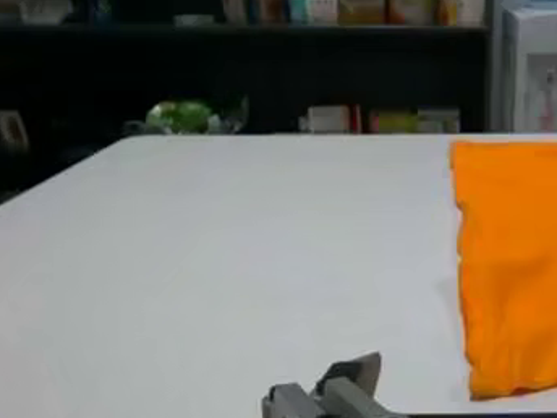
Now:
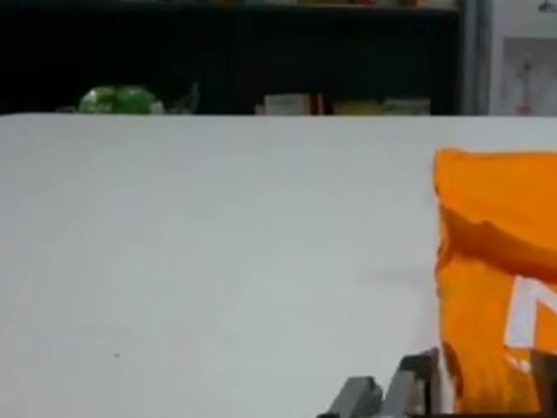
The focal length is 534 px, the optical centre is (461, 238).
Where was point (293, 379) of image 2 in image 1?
[393, 317]
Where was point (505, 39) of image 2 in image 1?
[529, 55]
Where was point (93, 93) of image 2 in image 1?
[157, 108]
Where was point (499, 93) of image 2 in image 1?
[523, 105]
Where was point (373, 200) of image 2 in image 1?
[429, 202]
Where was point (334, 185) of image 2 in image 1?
[398, 191]
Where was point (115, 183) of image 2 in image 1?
[233, 191]
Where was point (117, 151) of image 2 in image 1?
[225, 165]
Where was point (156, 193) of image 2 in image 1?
[266, 198]
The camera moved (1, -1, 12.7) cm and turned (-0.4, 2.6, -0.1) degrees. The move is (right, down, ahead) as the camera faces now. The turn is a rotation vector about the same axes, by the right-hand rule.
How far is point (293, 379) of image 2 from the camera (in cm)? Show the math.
Same point in image 1: (393, 317)
Lens distortion: small
With the camera's turn undone = (393, 317) rotated by (0.4, -2.6, 0.1) degrees = (368, 314)
Shift in x = 368 - 293 = 75 px
Pixels from centre = 368 - 461 = -93 px
Depth = (focal length × move right - pixels from centre × move ahead) / shift = (534 × 1 - (-93) × 12.7) / 75 = (534 - (-1181.1)) / 75 = 1715.1 / 75 = 22.9 cm
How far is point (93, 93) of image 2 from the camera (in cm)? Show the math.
Same point in image 1: (157, 108)
Lens distortion: too large to triangulate
Depth ≈ 147.6 cm
